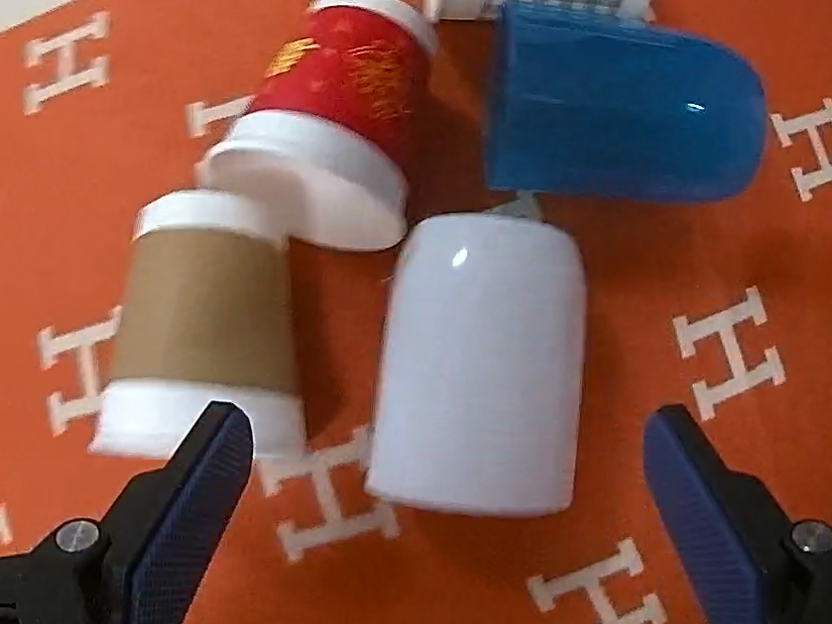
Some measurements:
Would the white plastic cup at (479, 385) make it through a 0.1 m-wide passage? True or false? True
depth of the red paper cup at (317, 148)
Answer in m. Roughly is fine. 0.18 m
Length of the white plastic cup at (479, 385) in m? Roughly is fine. 0.09 m
